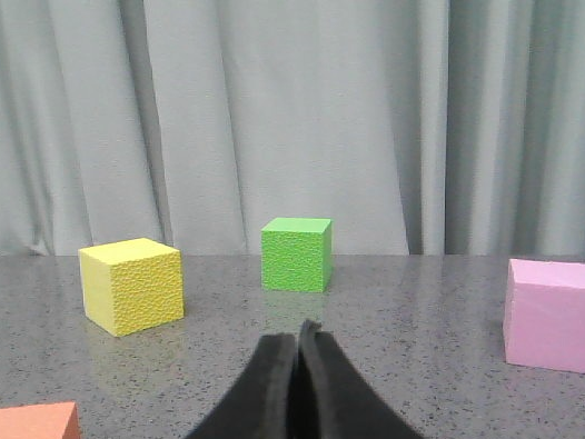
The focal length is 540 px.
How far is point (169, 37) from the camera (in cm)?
59.0
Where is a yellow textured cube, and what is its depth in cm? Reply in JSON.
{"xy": [132, 280], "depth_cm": 42.6}
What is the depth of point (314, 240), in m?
0.510
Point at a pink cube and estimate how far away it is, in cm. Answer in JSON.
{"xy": [559, 305], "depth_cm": 35.9}
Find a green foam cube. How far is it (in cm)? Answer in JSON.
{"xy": [296, 243], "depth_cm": 51.5}
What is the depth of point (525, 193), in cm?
67.6
